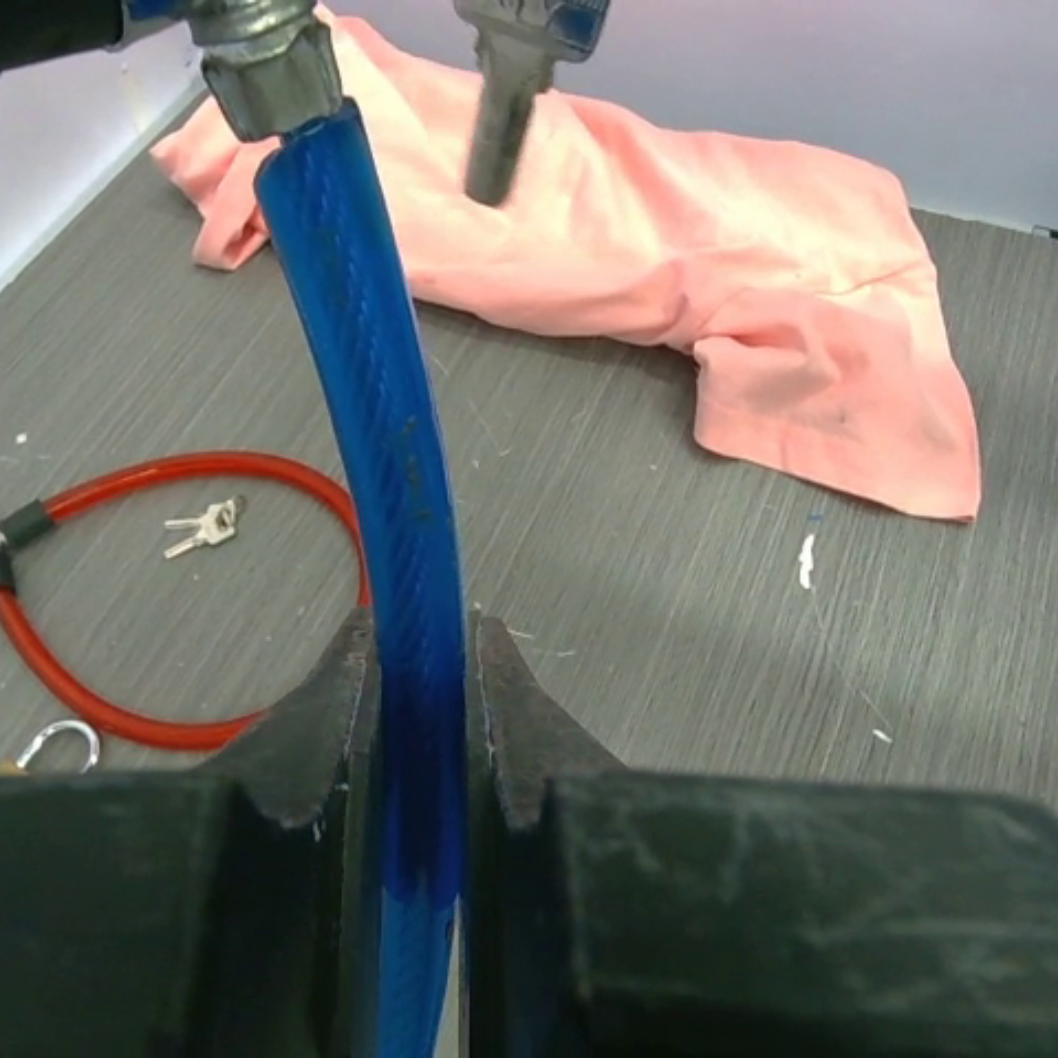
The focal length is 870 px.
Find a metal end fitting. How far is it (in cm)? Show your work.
Pixel: (270, 65)
Edge pixels: (205, 78), (329, 40)
Size in the image = √((329 − 205)² + (78 − 40)²) = 130 px
Physical size ≈ 1.2 cm
Depth = focal length × physical size ÷ size in the image = 870 × 1.2 ÷ 130 = 8.0 cm
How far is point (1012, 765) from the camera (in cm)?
37.3
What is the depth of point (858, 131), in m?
0.587
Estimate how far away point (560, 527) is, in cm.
45.8
